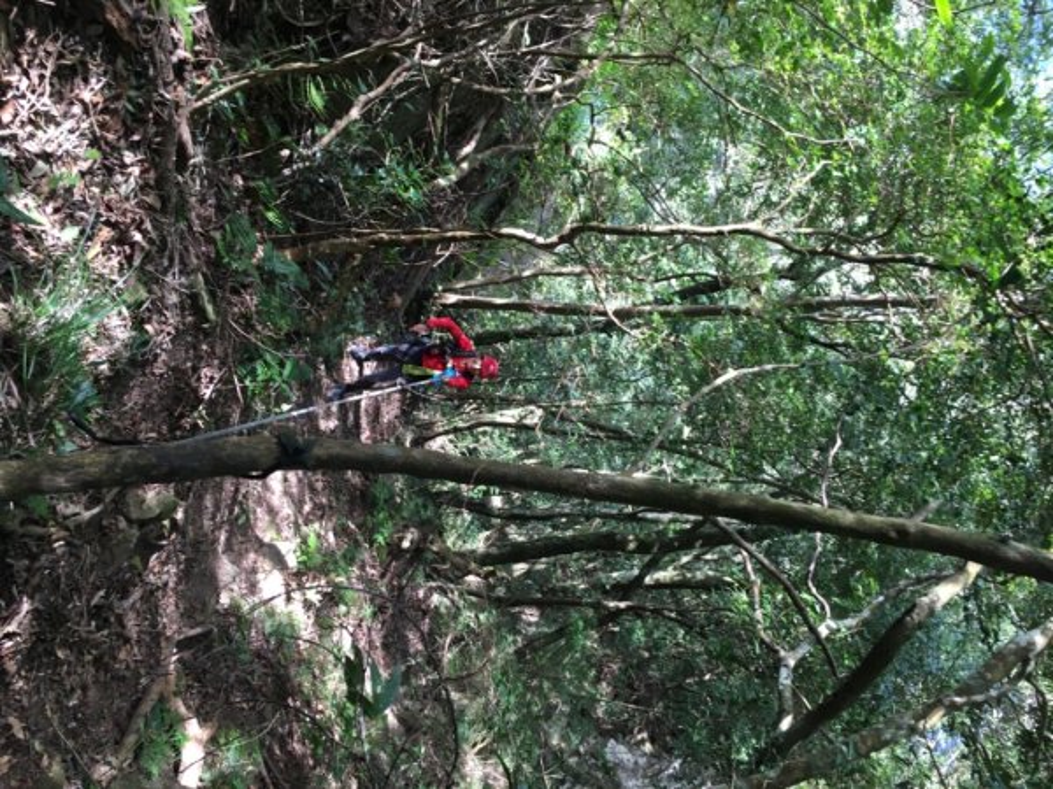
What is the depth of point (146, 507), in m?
4.801
